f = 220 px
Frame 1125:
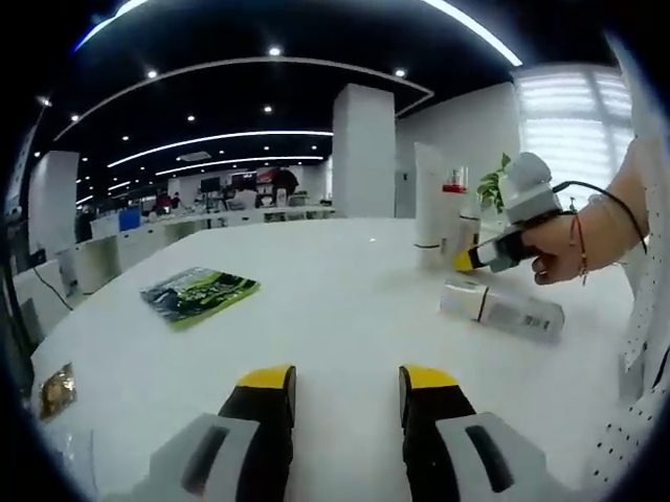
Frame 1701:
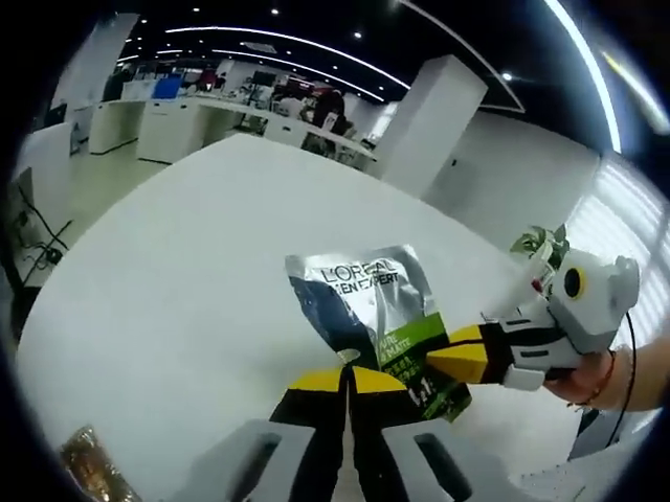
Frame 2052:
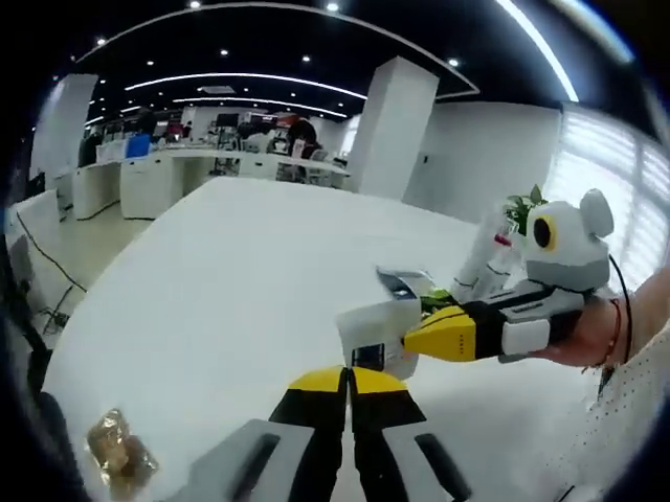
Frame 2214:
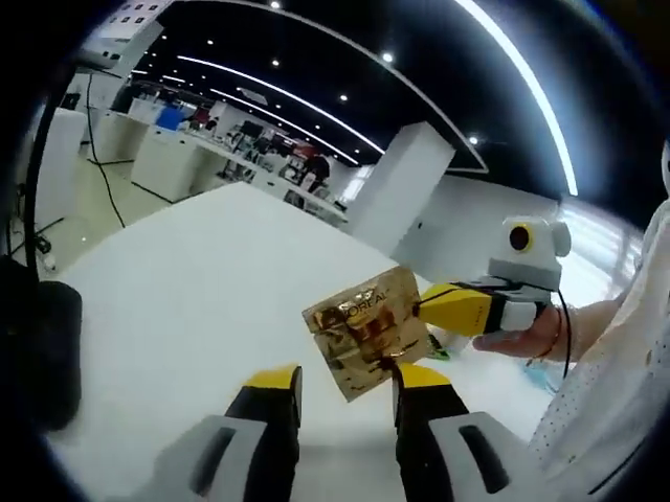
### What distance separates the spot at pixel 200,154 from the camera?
Depth: 188.9 centimetres.

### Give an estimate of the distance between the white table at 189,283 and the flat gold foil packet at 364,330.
17.0 centimetres or so.

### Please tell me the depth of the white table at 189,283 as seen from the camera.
Estimated at 17.2 centimetres.

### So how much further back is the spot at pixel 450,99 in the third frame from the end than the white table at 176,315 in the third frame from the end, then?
Just about 171.7 centimetres.

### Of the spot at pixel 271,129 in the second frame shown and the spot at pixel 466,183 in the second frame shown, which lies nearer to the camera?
The spot at pixel 271,129 in the second frame shown is the nearer one.

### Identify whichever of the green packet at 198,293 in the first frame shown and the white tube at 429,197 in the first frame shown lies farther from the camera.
That would be the white tube.

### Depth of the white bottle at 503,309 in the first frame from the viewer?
The white bottle at 503,309 in the first frame sits about 15.1 centimetres away.

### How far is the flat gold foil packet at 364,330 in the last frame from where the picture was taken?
11.2 centimetres from the camera.

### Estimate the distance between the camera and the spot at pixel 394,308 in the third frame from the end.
Its depth is about 12.8 centimetres.

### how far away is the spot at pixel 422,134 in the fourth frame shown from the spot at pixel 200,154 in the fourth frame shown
It comes to 278.5 centimetres.

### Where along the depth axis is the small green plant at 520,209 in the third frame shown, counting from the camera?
78.0 centimetres, roughly.

